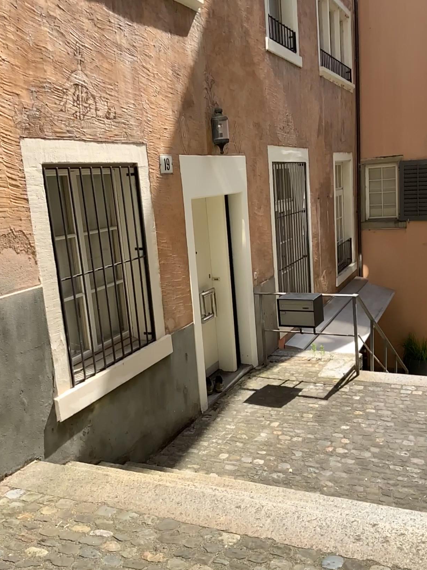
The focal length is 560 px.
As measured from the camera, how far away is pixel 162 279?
4.76 meters

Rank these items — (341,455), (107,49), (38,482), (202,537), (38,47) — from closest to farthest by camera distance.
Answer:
(202,537)
(38,482)
(38,47)
(107,49)
(341,455)

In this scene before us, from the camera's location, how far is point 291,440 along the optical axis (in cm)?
465

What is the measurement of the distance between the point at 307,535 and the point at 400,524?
419mm

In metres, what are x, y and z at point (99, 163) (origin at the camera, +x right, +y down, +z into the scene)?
(-0.84, -0.90, 4.16)

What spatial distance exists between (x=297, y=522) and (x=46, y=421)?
1.73 metres

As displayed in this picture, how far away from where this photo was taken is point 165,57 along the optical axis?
474 cm

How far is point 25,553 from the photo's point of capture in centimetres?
245

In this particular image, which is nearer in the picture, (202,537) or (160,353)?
(202,537)

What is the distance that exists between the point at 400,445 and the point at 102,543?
108 inches

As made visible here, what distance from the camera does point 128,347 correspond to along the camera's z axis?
4.55 meters

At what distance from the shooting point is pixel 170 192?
480 cm

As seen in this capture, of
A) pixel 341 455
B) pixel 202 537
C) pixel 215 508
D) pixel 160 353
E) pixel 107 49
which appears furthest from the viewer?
pixel 160 353

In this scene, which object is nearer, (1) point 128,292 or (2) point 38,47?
(2) point 38,47

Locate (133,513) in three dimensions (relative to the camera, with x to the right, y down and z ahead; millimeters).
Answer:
(-383, 1098, 2703)

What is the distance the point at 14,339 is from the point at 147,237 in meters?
1.68

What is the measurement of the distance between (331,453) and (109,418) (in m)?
1.73

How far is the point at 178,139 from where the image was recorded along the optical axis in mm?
4898

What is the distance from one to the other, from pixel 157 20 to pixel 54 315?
264cm

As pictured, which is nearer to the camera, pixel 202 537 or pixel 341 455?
pixel 202 537

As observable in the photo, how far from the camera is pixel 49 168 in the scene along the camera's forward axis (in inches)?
145

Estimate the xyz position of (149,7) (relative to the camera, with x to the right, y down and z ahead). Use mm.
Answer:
(-510, -2215, 4494)

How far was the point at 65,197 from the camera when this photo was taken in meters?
3.89
